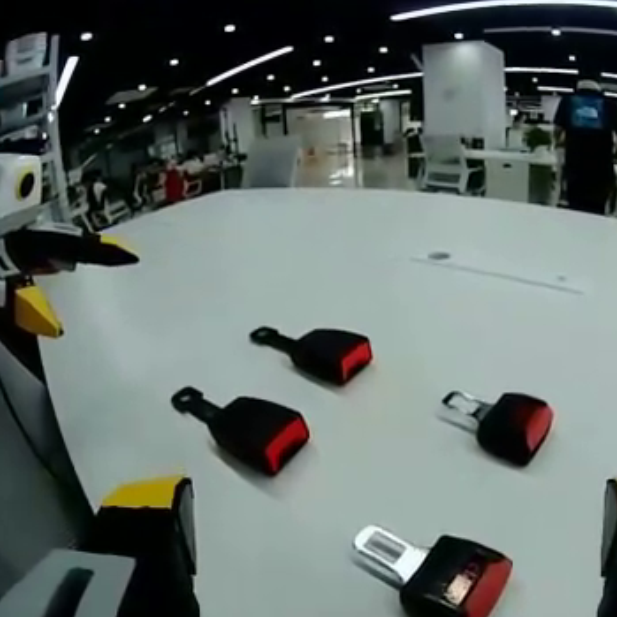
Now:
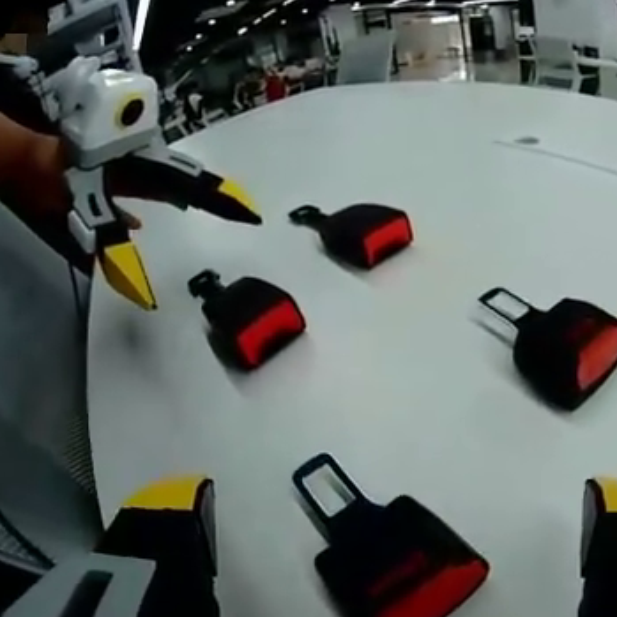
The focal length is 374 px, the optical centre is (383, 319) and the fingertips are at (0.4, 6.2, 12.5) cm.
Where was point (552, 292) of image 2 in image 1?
[490, 389]
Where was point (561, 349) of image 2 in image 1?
[512, 429]
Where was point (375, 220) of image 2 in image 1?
[347, 345]
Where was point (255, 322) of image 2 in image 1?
[276, 437]
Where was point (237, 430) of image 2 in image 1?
[279, 525]
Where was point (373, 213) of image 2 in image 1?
[340, 338]
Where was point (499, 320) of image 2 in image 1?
[460, 415]
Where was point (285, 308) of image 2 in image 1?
[297, 423]
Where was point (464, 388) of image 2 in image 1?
[446, 468]
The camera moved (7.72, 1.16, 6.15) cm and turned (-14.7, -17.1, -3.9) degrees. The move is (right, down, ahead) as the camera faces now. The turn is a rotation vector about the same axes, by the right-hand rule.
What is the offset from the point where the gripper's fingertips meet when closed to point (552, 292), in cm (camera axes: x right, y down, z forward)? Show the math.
In image 1: (490, 389)
Lens distortion: too large to triangulate
Depth ~ 23.8 cm
Right of the camera ~ 11.6 cm
Down from the camera ~ -1.9 cm
From the fingertips = (right, down, depth) - fingertips = (11.6, -1.9, 23.8) - (0.4, 6.2, 12.5) = (11.2, -8.1, 11.3) cm
Between the fingers? no
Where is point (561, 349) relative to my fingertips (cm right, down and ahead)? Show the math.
In image 1: (512, 429)
Lens distortion: large, but it has little effect on this depth
Corrected for the turn = (512, 429) rotated by (14.7, 17.1, 3.9) degrees = (640, 352)
Shift in x = 640 - 561 = 79 px
Pixels from centre = 640 - 383 = 257 px
Depth = (focal length * move right - pixels from centre * move ahead) / shift = (374 * 7.72 - 257 * 6.15) / 79 = (2887.28 - 1580.55) / 79 = 1306.73 / 79 = 16.5 cm
Right of the camera ~ 8.5 cm
Down from the camera ~ 1.4 cm
From the fingertips = (right, down, depth) - fingertips = (8.5, 1.4, 16.5) - (0.4, 6.2, 12.5) = (8.1, -4.8, 4.0) cm
Between the fingers? no
